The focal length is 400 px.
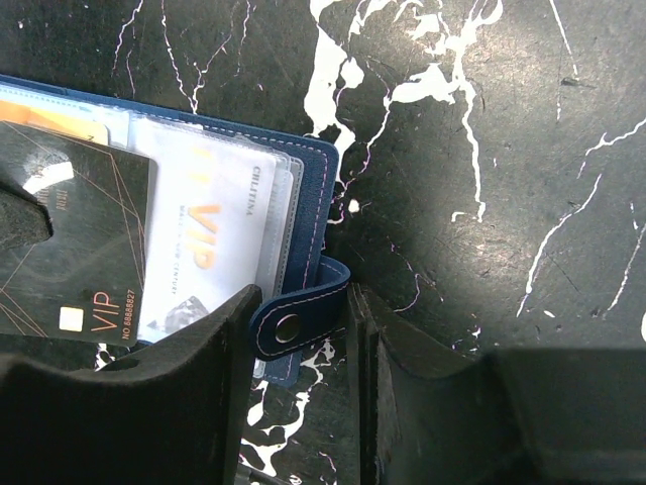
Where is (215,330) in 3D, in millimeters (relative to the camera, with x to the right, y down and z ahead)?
(-26, 20, 95)

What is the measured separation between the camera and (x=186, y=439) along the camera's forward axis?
0.064m

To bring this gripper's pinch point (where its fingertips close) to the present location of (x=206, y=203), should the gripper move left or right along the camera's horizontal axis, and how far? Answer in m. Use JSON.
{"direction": "left", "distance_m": 0.033}

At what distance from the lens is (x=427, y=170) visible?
132mm

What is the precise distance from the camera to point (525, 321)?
0.472 feet

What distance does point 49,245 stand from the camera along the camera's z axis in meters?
0.152

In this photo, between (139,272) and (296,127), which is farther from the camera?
(139,272)

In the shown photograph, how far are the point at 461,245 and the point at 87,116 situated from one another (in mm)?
139

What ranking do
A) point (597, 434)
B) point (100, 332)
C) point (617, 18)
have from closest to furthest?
point (597, 434)
point (617, 18)
point (100, 332)

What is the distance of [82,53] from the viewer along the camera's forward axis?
141mm

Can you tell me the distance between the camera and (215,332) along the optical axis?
9.3 centimetres

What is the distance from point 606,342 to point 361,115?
11.8cm

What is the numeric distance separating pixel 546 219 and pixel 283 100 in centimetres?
9.6

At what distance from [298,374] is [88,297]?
0.305ft

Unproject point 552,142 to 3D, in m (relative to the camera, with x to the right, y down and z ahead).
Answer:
(0.071, -0.032, 0.122)

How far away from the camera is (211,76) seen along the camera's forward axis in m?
0.135

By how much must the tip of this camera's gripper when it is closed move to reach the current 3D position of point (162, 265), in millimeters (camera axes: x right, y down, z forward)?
(-54, -10, 2)

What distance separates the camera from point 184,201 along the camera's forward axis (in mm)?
140

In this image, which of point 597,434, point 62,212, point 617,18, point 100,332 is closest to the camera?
point 597,434

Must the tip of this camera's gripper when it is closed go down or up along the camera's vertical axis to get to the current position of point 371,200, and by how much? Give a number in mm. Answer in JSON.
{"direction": "up", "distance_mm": 33}

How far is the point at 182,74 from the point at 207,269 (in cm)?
6.9

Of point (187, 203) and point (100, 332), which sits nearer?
point (187, 203)

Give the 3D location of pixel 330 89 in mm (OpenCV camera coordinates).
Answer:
(2, -51, 129)

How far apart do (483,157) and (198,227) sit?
0.328 ft

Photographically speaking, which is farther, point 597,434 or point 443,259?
point 443,259

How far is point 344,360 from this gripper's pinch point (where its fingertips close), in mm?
38

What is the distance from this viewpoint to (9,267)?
0.155 m
